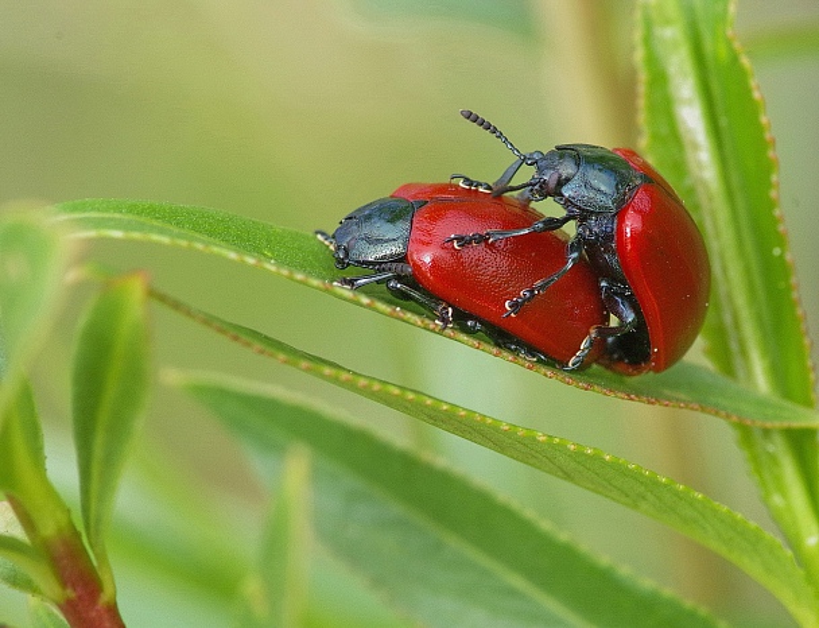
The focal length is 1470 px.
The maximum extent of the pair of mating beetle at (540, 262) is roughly 0.5 inches.
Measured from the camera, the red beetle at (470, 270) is 2.0 inches away.
